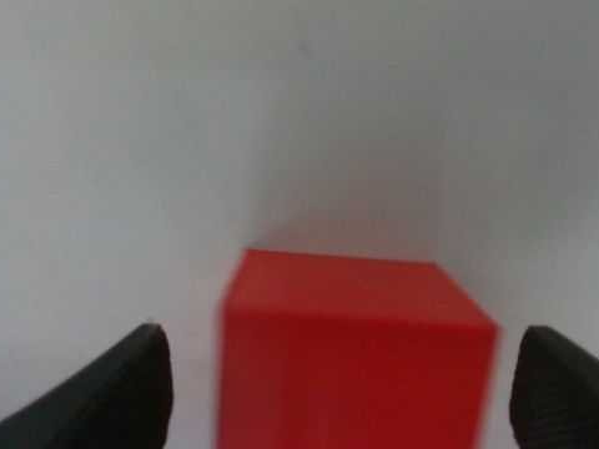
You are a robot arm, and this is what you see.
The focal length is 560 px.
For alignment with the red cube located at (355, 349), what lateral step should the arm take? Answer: Estimate: 0.003 m right.
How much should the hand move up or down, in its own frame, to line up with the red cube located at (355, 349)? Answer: 0.007 m up in the wrist view.
